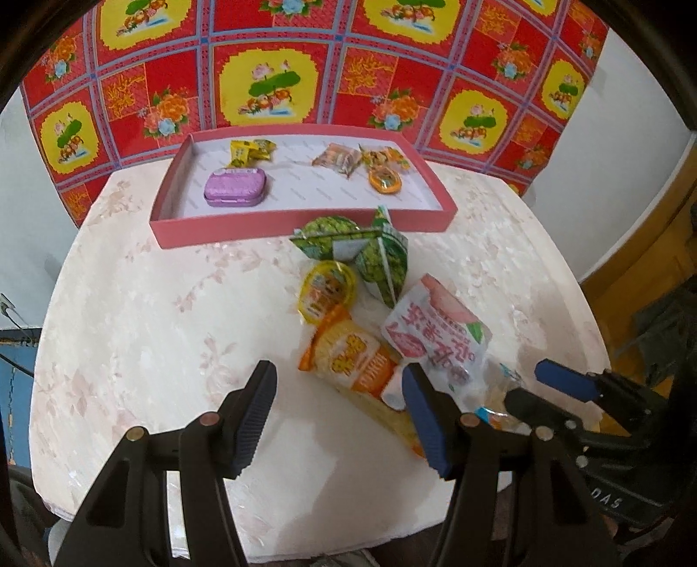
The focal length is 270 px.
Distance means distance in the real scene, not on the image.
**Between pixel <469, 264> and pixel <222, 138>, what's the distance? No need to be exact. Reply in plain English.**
Straight line: 322 millimeters.

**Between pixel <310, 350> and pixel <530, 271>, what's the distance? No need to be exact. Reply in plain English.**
Straight line: 273 millimeters.

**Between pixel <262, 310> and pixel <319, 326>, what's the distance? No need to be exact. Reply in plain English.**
Straight line: 45 millimeters.

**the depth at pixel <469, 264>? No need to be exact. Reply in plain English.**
Approximately 243 millimeters.

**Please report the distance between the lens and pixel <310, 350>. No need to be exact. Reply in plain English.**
153 millimeters or so.

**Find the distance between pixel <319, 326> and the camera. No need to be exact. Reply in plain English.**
Maybe 166 millimeters.

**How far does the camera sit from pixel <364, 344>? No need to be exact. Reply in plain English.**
Depth: 157 millimeters.

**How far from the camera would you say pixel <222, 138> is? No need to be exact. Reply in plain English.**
Its depth is about 267 millimeters.

